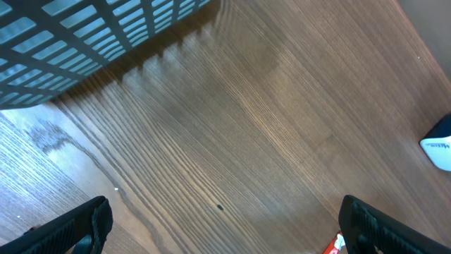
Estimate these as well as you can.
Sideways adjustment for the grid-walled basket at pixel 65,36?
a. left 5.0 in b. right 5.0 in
a. left 5.0 in
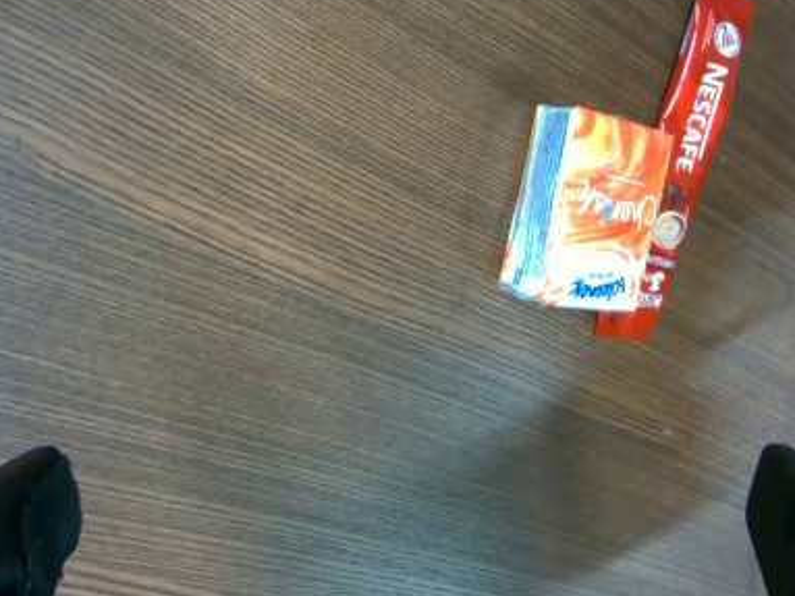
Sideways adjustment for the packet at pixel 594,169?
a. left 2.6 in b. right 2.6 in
b. right 2.6 in
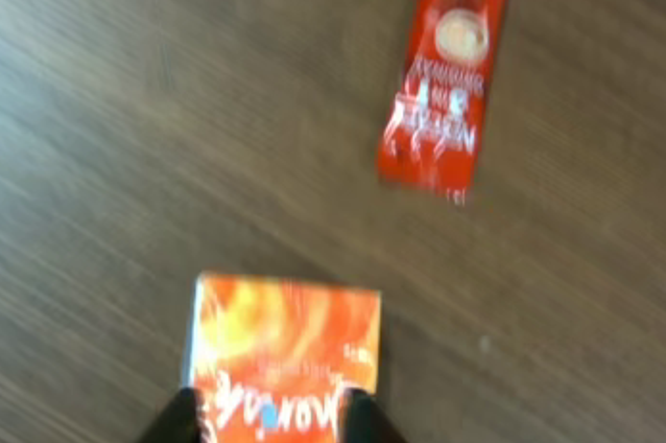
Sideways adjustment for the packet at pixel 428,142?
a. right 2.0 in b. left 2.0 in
a. right 2.0 in
